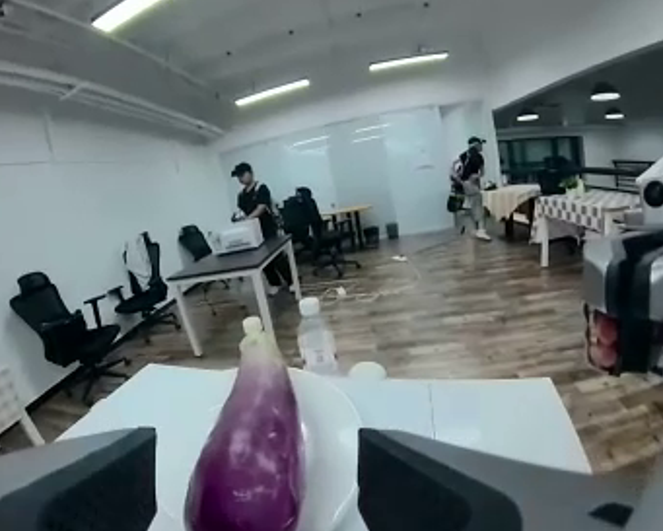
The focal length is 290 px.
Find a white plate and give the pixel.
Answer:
[331,426]

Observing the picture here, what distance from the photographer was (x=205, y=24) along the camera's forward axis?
308.2 cm

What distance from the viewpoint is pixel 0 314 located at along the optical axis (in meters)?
1.386

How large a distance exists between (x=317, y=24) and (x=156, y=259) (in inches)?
168.34

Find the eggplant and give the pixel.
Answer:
(245,475)

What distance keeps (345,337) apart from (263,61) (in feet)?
15.438

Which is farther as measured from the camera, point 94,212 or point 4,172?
point 94,212

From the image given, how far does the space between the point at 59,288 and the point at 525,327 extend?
13.248 feet

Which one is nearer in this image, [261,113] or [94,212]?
[94,212]

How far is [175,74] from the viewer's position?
3.885m

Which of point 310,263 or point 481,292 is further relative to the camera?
point 310,263

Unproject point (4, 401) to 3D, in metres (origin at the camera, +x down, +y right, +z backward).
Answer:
(0.614, -1.468, -0.737)

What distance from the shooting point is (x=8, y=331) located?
1425 millimetres

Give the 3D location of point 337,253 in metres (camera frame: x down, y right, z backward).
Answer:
(-0.186, 0.095, -4.689)

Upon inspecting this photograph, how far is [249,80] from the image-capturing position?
5.079m

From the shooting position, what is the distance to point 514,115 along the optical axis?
4733 millimetres

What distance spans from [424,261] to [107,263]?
13.175ft

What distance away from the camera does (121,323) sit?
2.736 metres

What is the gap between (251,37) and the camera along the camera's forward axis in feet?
12.656
